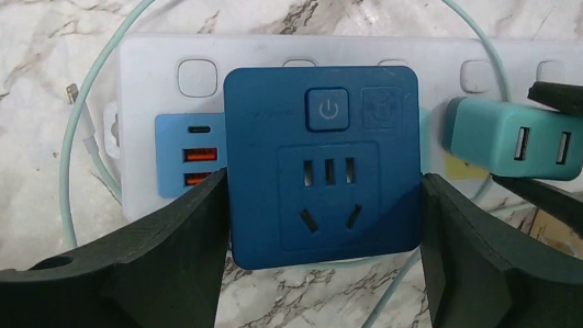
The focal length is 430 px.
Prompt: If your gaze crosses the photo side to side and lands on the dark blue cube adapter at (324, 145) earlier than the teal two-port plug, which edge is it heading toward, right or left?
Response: Right

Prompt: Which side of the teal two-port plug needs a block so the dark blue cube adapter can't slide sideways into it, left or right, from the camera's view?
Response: Left

